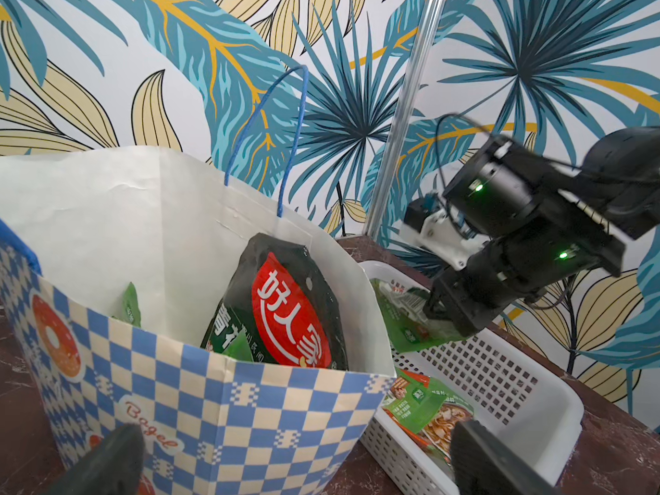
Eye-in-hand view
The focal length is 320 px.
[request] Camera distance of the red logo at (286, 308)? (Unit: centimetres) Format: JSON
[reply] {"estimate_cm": 24.7}
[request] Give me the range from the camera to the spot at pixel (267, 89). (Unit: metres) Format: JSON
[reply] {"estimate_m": 0.664}
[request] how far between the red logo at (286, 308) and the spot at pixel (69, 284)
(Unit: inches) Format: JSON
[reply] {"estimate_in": 9.8}
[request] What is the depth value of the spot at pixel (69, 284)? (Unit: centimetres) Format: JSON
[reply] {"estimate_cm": 31.2}
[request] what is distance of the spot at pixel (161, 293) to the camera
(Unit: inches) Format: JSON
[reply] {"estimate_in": 16.5}
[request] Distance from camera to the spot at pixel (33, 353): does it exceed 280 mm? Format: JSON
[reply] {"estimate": false}
